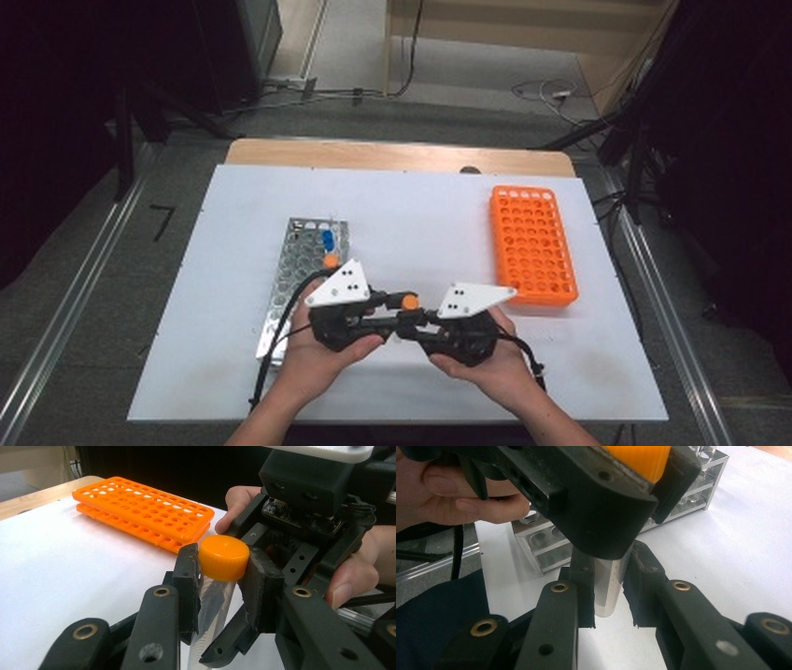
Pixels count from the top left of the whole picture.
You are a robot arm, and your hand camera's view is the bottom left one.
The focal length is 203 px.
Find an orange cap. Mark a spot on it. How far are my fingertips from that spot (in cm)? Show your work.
Where the fingertips would meet: at (216, 569), depth ≈ 11.2 cm
Orange cap: at (222, 557), depth ≈ 9.1 cm
Forward = object depth - fingertip depth = 9.1 - 11.2 = -2.1 cm
Right of the fingertips ≈ 0.1 cm
Down from the fingertips ≈ -0.7 cm
Distance = √(forward² + right² + down²) = √((-2.1)² + 0.1² + (-0.7)²) = 2.2 cm
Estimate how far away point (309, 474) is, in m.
0.09
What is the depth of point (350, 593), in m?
0.11
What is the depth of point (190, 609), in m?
0.08
